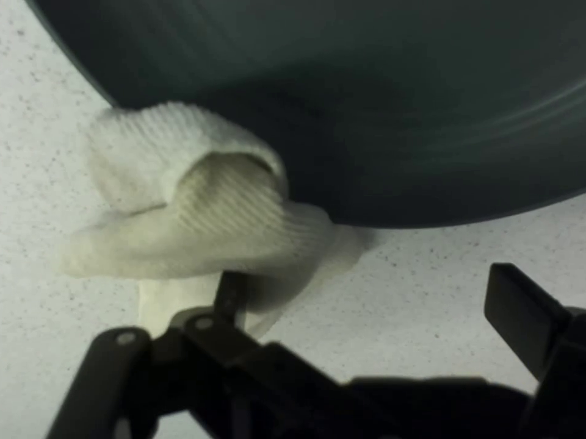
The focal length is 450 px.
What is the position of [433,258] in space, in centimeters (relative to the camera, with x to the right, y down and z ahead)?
(7.6, 2.1, 24.4)

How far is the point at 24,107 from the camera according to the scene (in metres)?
0.175

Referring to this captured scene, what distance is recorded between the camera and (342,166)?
0.178 m

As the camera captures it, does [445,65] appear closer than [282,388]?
No

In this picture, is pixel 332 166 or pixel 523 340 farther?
pixel 332 166

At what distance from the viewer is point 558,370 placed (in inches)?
3.60

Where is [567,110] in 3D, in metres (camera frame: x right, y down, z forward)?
(0.098, -0.039, 0.164)

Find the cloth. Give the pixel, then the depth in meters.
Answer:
(215,225), 0.133 meters

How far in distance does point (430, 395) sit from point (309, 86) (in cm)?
12.0

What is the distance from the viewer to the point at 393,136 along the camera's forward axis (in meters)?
0.181

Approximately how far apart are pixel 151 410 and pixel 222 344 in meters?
0.027

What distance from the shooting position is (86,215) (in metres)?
0.213

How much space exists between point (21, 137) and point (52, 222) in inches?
1.90

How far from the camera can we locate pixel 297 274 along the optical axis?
0.516ft

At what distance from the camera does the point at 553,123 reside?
166mm

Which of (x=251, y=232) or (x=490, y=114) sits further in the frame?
(x=490, y=114)

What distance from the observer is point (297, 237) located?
14.3 cm

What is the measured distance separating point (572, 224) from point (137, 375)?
221 millimetres
